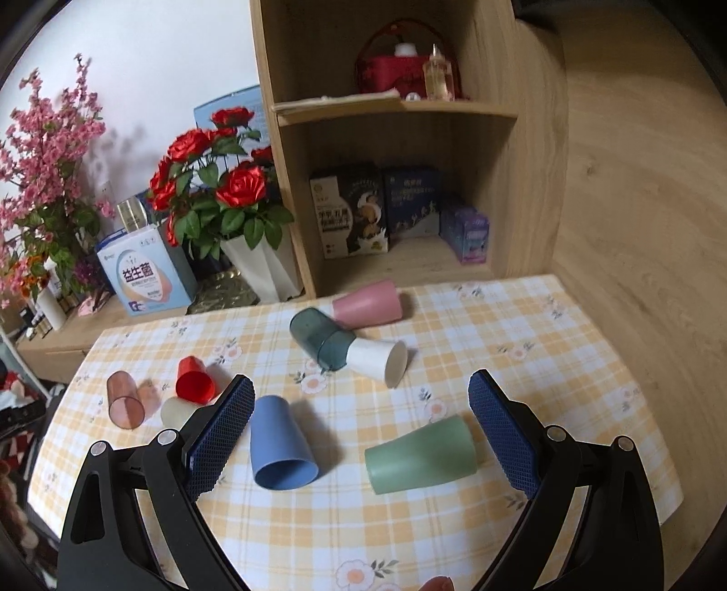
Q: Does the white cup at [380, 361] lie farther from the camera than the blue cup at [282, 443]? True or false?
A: true
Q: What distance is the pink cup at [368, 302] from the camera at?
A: 44.8 centimeters
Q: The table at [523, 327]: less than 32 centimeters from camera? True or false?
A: false
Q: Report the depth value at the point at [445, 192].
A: 76.6 centimeters
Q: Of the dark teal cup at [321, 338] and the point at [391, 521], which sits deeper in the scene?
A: the dark teal cup at [321, 338]
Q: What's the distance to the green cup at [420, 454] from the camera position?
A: 23.3 centimeters
